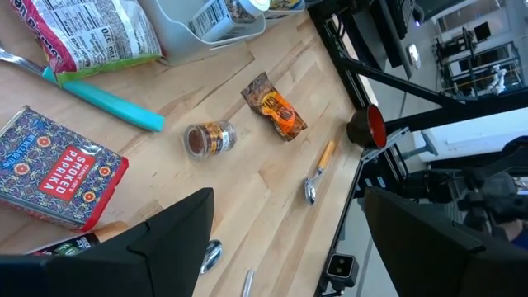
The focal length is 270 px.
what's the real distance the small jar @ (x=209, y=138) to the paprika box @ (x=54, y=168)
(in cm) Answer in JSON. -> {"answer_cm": 15}
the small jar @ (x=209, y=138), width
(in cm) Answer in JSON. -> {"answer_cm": 4}
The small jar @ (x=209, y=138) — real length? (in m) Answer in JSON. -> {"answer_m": 0.06}
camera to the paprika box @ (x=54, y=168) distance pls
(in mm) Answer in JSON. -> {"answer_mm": 191}
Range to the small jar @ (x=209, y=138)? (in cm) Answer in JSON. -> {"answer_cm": 30}
